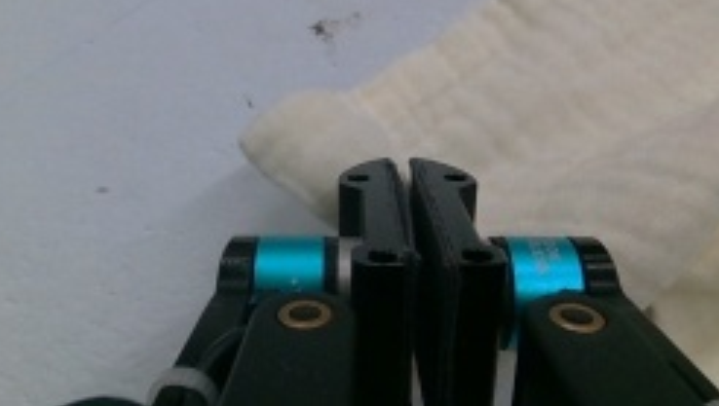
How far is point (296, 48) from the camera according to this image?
158 millimetres

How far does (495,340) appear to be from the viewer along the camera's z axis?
8.0 cm

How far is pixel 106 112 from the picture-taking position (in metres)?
0.151

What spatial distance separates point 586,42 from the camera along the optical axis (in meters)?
0.155

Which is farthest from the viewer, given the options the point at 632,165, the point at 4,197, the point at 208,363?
the point at 4,197

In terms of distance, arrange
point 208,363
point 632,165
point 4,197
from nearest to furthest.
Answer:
point 208,363, point 632,165, point 4,197

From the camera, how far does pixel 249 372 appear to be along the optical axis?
62 mm

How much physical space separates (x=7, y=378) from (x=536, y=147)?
0.384ft

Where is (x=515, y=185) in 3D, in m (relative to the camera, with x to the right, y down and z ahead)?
(0.031, -0.004, 0.126)

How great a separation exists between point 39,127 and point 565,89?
12.6cm

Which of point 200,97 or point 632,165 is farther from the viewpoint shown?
point 200,97

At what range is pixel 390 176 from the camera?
0.336ft

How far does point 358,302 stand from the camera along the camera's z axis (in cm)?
7.9

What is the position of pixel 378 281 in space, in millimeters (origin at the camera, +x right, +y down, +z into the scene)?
(2, 10, 79)

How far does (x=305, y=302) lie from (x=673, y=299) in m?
0.070

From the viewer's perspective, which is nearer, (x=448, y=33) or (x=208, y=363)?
(x=208, y=363)

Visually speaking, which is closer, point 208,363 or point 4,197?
point 208,363

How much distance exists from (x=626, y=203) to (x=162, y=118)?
4.06 inches

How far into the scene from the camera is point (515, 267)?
8.2cm

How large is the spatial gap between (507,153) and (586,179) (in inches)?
0.67

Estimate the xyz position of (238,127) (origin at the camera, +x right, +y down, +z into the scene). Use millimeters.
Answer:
(-29, -18, 148)

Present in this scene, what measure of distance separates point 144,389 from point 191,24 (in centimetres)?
9.1

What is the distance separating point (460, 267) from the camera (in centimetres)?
7.7
